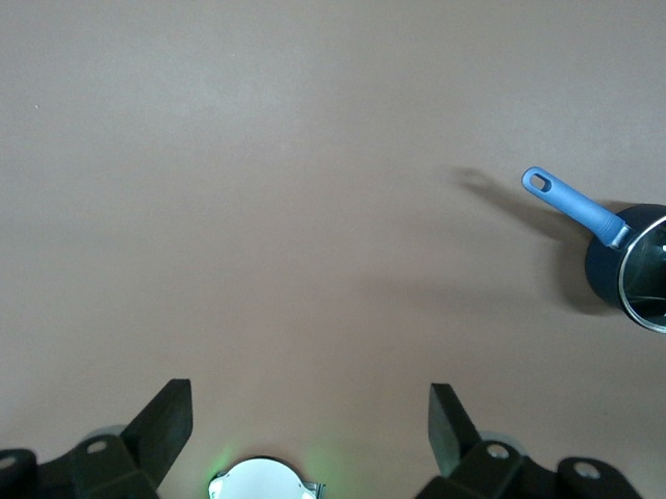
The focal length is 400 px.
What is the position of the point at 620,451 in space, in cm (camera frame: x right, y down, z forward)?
(48.6, 33.8, 68.4)

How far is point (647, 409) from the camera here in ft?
2.176

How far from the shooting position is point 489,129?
1.842 feet

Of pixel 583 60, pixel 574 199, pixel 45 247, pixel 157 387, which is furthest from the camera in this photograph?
pixel 157 387

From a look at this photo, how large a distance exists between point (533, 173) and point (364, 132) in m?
0.226

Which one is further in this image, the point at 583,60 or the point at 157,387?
the point at 157,387

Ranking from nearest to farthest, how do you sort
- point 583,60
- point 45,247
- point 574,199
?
point 574,199
point 583,60
point 45,247

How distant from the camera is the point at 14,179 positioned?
23.35 inches

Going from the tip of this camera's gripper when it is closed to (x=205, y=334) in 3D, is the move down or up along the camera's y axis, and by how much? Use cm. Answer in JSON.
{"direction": "down", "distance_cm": 6.7}

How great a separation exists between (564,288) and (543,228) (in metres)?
0.104

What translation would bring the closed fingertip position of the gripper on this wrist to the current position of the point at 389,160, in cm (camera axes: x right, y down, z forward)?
(8.6, -19.5, 41.0)

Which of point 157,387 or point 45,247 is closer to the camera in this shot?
point 45,247

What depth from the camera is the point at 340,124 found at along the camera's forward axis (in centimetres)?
56.4

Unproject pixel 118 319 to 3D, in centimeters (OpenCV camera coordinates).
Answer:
(-35.1, 10.6, 64.4)

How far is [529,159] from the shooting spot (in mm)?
570

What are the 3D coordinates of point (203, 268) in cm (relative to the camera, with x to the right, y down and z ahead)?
(-20.4, 2.3, 62.0)

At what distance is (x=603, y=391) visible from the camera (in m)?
0.657

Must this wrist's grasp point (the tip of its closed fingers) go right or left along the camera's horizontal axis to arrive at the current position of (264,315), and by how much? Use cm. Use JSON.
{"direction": "left", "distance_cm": 10.2}

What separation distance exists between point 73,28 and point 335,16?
1.165 feet

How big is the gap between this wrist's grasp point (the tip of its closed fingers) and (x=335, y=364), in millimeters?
505

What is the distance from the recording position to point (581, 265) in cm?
60.6

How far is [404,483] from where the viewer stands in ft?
2.328

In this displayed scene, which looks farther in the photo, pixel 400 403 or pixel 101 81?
pixel 400 403

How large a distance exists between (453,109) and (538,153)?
138mm

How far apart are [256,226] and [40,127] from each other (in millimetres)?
339

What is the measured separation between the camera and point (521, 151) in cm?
56.7

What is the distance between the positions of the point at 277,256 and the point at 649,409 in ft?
2.171
